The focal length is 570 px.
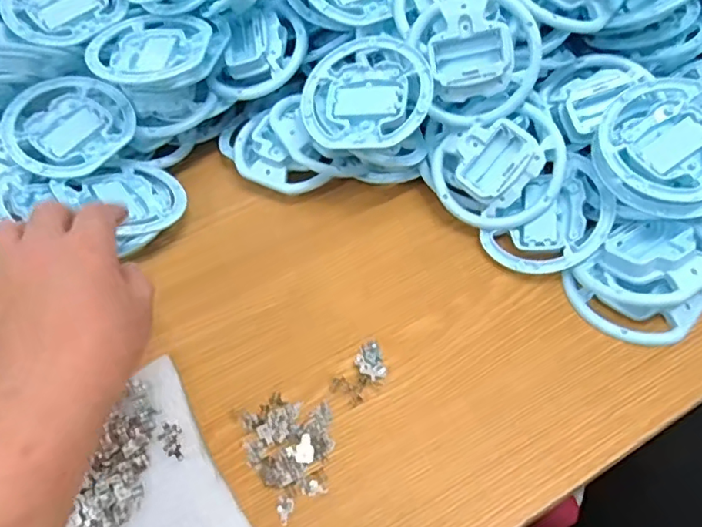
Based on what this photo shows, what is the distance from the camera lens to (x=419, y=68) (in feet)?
1.481

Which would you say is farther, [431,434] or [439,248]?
[439,248]

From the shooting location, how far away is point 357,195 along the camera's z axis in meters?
0.518

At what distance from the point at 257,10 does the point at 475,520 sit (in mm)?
461

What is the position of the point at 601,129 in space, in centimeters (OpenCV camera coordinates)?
(19.0, -10.2, 43.2)

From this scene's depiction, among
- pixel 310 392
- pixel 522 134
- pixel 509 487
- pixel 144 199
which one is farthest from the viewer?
pixel 144 199

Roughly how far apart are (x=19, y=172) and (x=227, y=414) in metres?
0.272

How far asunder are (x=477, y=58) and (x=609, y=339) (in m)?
0.232

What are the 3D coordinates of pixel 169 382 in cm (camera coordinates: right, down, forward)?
(-13.0, 8.5, 40.8)

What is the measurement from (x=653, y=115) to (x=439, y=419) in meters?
0.285

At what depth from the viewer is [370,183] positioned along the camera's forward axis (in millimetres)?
519

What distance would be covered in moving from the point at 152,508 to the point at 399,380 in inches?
7.01

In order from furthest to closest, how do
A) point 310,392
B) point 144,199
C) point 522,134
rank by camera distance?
1. point 144,199
2. point 522,134
3. point 310,392

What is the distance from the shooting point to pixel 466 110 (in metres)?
0.482

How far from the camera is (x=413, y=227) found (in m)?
0.493

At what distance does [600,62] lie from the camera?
491mm

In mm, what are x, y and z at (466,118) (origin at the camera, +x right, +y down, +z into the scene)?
(94, -119, 464)

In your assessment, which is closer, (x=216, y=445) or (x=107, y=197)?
(x=216, y=445)

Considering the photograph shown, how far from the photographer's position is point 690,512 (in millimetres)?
481

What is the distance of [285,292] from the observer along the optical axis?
461mm

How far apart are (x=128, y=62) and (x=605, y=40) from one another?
420 millimetres

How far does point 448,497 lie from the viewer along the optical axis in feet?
1.149

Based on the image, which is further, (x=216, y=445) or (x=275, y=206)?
(x=275, y=206)
